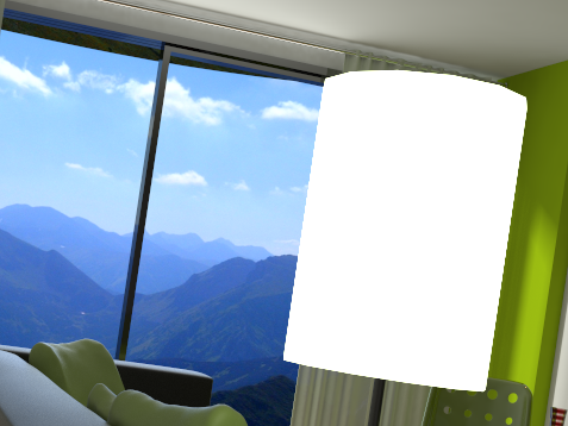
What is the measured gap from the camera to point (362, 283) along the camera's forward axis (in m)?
1.38

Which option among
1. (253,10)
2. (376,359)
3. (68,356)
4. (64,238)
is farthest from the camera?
(64,238)

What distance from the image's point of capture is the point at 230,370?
12.6m

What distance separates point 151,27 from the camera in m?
6.44

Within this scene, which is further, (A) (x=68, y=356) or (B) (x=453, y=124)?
(A) (x=68, y=356)

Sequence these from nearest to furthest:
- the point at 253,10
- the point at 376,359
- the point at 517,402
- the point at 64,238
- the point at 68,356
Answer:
the point at 376,359 → the point at 68,356 → the point at 517,402 → the point at 253,10 → the point at 64,238

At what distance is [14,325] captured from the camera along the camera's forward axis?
12090mm

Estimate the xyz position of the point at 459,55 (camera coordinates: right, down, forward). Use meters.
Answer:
(1.06, -0.96, 6.77)

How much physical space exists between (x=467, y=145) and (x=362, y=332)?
27 centimetres

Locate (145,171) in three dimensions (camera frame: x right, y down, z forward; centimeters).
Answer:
(-84, -25, 644)

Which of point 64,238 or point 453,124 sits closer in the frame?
point 453,124

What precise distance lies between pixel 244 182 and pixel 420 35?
6563 mm

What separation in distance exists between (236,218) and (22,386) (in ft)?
33.3

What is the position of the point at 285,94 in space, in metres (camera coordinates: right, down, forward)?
(0.00, -1.42, 12.92)

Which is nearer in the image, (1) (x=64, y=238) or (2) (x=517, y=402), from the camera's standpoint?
(2) (x=517, y=402)

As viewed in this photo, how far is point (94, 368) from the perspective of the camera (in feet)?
12.3

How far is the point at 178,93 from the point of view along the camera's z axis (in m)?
12.8

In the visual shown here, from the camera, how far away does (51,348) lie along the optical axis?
359 cm

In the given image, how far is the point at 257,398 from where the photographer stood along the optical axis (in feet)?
41.3

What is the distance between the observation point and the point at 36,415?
2.14 metres

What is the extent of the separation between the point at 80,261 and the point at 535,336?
719cm

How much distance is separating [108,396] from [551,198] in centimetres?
440

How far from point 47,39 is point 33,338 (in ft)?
11.6
